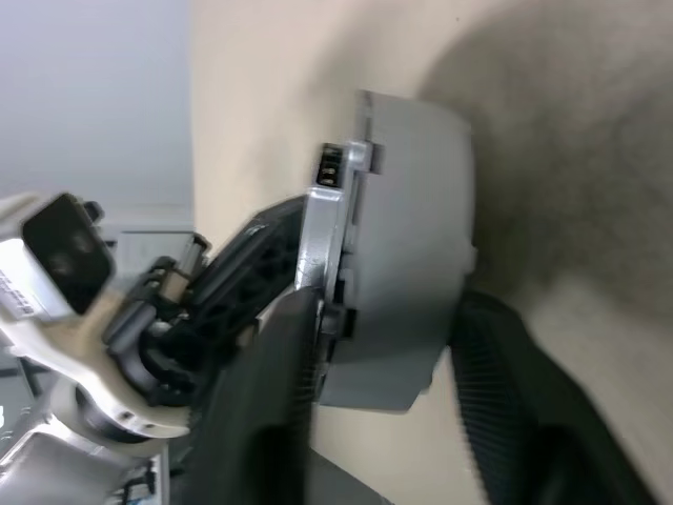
What's the camera depth reading for the point at (360, 405)?
Approximately 3.9 inches.
distance camera the point at (183, 340)
It's 6.2 inches away.
Find how much deeper the point at (16, 436) is than the point at (599, 175) in this image.
About 4.3 inches.
In this picture, how far from the camera is the point at (105, 481)?
It's about 8.0 inches away.
How far back from the lens is the point at (353, 197)?
That's 3.4 inches.
how far away is the point at (522, 162) from the camera in this shot
That's 4.3 inches.
